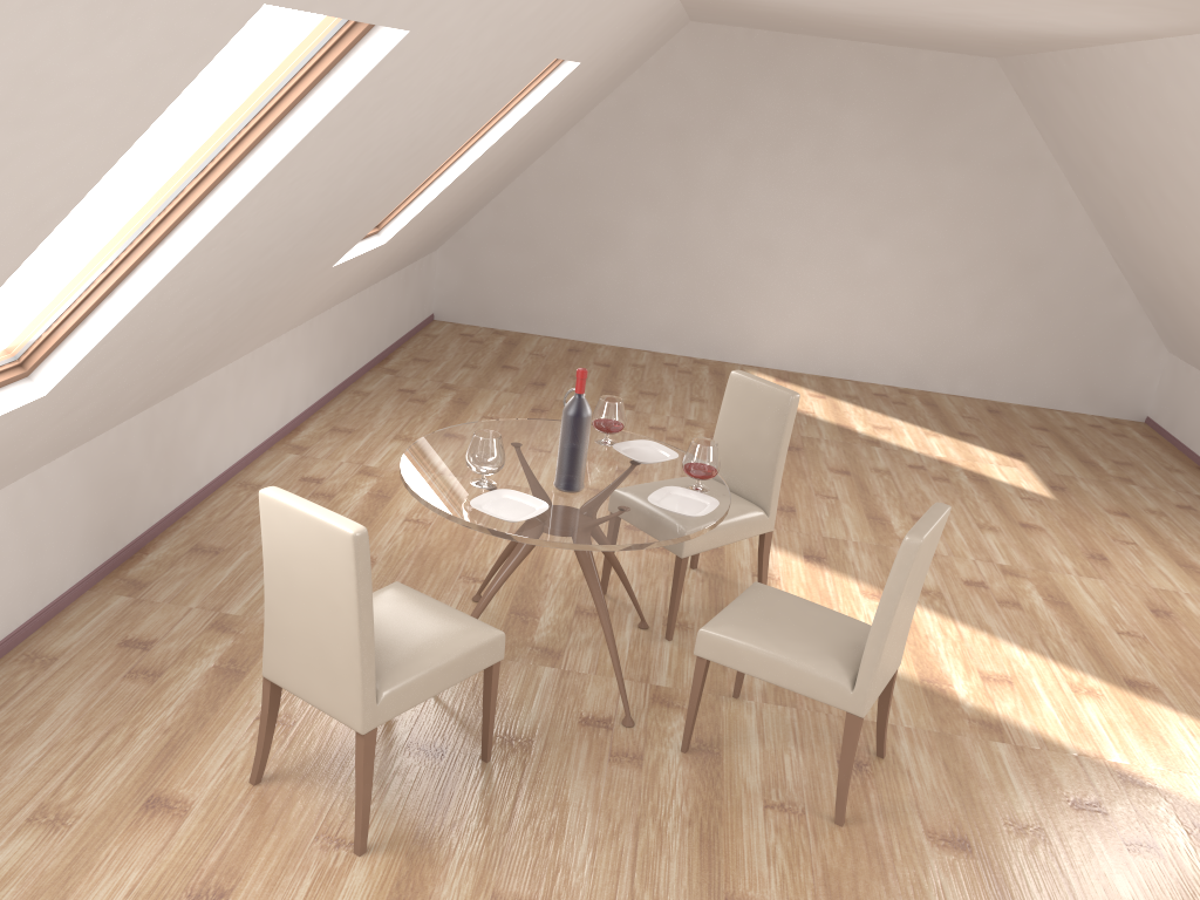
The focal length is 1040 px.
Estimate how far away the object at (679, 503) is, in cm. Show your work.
Opposite edges: (651, 493), (714, 510)
True size ≈ 22.7 cm
Apparent size = √((714 - 651)² + (510 - 493)²) = 65 px
Depth = focal length × true size / apparent size = 1040 × 22.7 / 65 = 363.2 cm
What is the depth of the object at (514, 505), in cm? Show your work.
Opposite edges: (475, 497), (542, 513)
True size ≈ 22.5 cm
Apparent size = √((542 - 475)² + (513 - 497)²) = 69 px
Depth = focal length × true size / apparent size = 1040 × 22.5 / 69 = 339.1 cm
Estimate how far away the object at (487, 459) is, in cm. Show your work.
Opposite edges: (485, 428), (485, 489)
True size ≈ 20.8 cm
Apparent size = 489 - 428 = 61 px
Depth = focal length × true size / apparent size = 1040 × 20.8 / 61 = 354.6 cm
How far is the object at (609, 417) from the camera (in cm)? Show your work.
Opposite edges: (609, 395), (609, 446)
True size ≈ 20.2 cm
Apparent size = 446 - 395 = 51 px
Depth = focal length × true size / apparent size = 1040 × 20.2 / 51 = 411.9 cm
